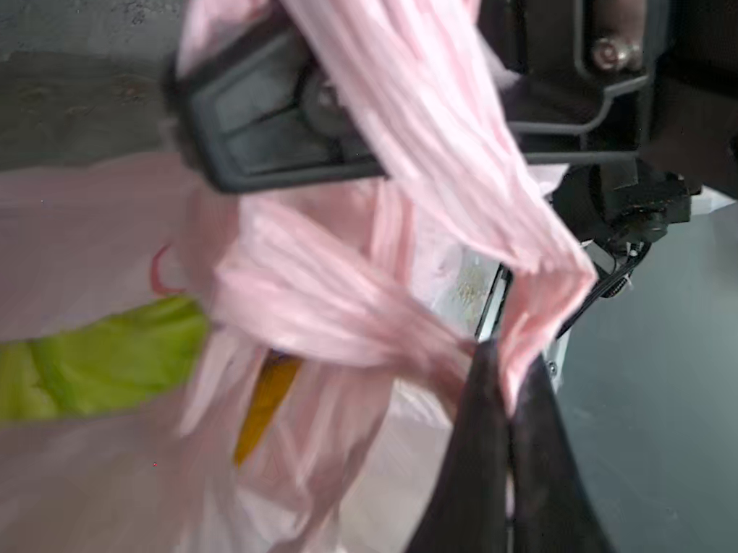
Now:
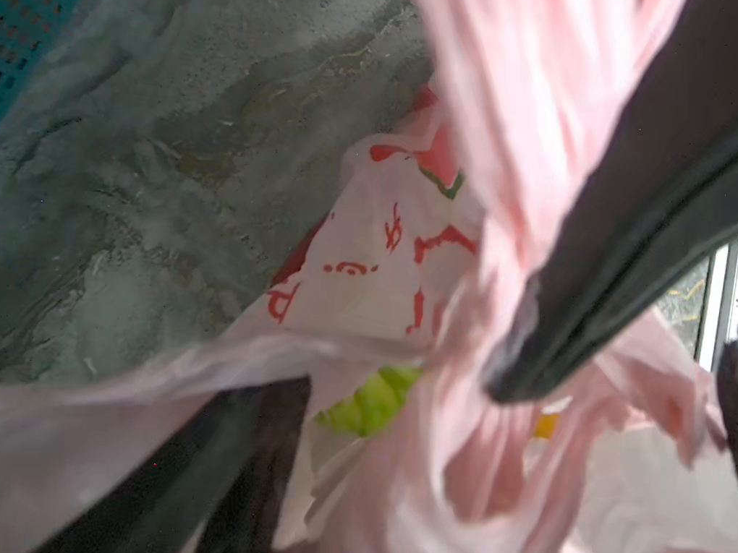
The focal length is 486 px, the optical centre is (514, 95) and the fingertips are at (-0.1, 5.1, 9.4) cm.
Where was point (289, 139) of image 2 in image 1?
[30, 144]
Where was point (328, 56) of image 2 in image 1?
[120, 72]
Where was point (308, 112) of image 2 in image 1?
[70, 122]
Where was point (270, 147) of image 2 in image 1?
out of view
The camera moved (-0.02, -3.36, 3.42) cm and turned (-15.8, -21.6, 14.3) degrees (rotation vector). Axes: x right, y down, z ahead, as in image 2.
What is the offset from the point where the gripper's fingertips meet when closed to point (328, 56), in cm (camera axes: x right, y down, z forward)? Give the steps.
In image 1: (120, 72)
Lens distortion: small
Without the rotation = (120, 72) rotated by (15.8, 21.6, -14.3) degrees = (345, 14)
Disparity in y = 14 − 56 = -42 px
Pixels from centre = 14 − 95 = -81 px
Depth = (focal length × move down − pixels from centre × move ahead) ÷ disparity = (486 × (-3.36) − (-81) × 3.42) ÷ (-42) = (-1632.96 − (-277.02)) ÷ (-42) = -1355.94 ÷ (-42) = 32.3 cm
Right of the camera ≈ -12.4 cm
Down from the camera ≈ -2.4 cm
From the fingertips = (right, down, depth) − fingertips = (-12.4, -2.4, 32.3) − (-0.1, 5.1, 9.4) = (-12.3, -7.5, 22.9) cm
Between the fingers? no
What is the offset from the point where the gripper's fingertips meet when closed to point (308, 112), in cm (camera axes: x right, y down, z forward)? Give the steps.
In image 1: (70, 122)
Lens distortion: small
Without the rotation = (70, 122) rotated by (15.8, 21.6, -14.3) degrees = (329, 62)
Disparity in y = 62 − 112 = -50 px
Pixels from centre = 62 − 95 = -33 px
Depth = (focal length × move down − pixels from centre × move ahead) ÷ disparity = (486 × (-3.36) − (-33) × 3.42) ÷ (-50) = (-1632.96 − (-112.86)) ÷ (-50) = -1520.1 ÷ (-50) = 30.4 cm
Right of the camera = (x − centre x) × depth ÷ focal length = (308 − 514) × 30.4 ÷ 486 = -12.9 cm
Down from the camera = (y − centre y) × depth ÷ focal length = (112 − 95) × 30.4 ÷ 486 = 1.1 cm
From the fingertips = (right, down, depth) − fingertips = (-12.9, 1.1, 30.4) − (-0.1, 5.1, 9.4) = (-12.8, -4.0, 21.0) cm
Between the fingers? no
